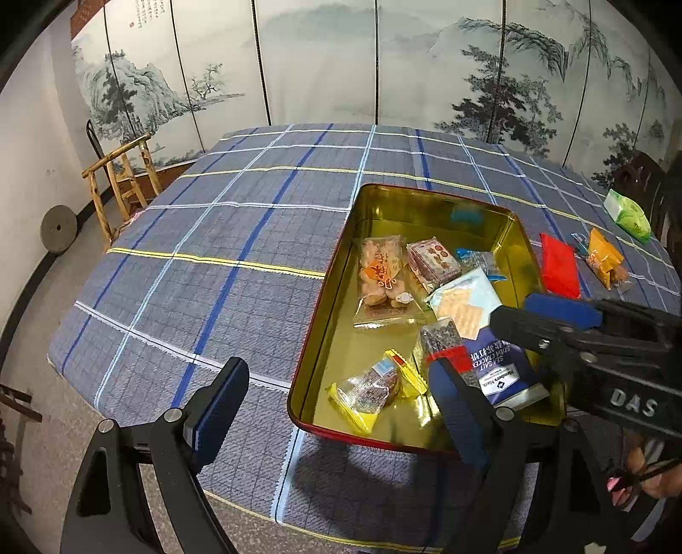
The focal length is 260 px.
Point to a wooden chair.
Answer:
[124,179]

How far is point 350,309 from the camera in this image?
221mm

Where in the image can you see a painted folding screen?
[384, 64]

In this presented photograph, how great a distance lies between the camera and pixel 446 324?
0.17 meters

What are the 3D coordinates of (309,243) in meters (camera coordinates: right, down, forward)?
(-0.032, -0.049, 0.276)

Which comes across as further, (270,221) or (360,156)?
(360,156)

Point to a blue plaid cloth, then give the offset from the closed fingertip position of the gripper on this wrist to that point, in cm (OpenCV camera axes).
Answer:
(213, 256), offset (-14.3, -7.3, 14.2)

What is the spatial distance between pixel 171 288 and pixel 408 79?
42.83 inches

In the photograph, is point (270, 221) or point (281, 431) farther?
point (270, 221)

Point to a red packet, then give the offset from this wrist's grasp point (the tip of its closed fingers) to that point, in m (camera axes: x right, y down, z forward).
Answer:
[559, 264], offset (0.261, -0.065, 0.100)

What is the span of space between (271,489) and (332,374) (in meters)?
0.10

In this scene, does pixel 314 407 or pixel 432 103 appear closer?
pixel 314 407

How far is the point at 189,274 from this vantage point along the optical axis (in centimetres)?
25.8

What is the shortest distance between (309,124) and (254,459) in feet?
2.25

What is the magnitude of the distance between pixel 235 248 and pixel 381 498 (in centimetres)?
27.6

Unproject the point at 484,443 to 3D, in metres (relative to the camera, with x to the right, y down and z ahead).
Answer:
(0.044, 0.046, 0.060)

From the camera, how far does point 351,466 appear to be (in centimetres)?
14.5

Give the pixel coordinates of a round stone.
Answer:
(59, 228)

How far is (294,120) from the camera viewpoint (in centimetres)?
100.8

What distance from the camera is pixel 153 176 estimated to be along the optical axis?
882 millimetres

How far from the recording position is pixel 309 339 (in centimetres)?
15.2

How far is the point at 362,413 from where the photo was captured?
152 millimetres

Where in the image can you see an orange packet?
(605,260)
